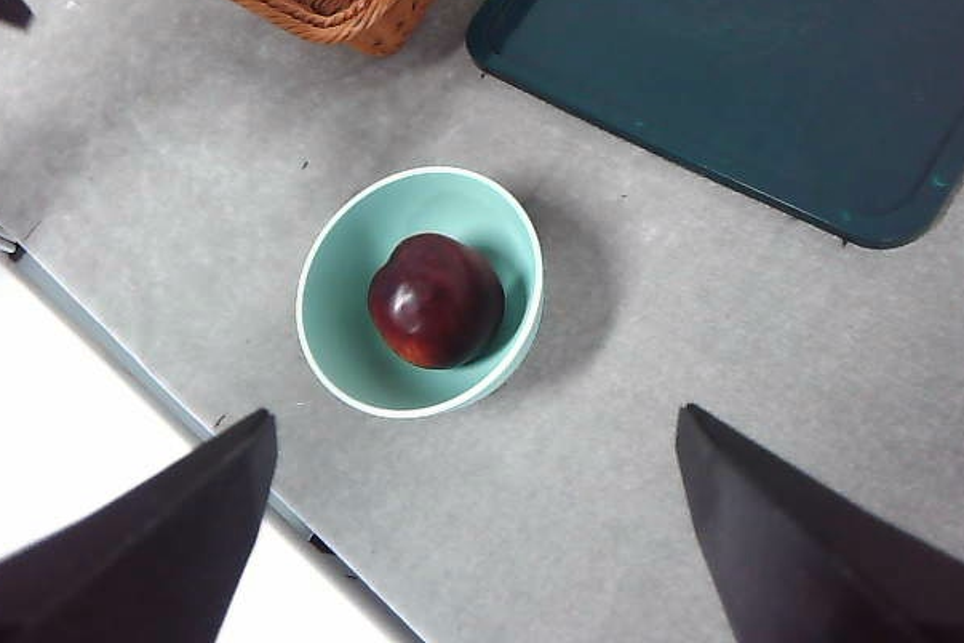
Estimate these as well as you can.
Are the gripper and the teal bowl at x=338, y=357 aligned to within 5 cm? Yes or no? No.
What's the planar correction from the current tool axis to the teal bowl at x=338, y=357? Left: 6.3 cm and down: 8.8 cm.
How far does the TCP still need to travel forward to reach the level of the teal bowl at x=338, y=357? 18.2 cm.
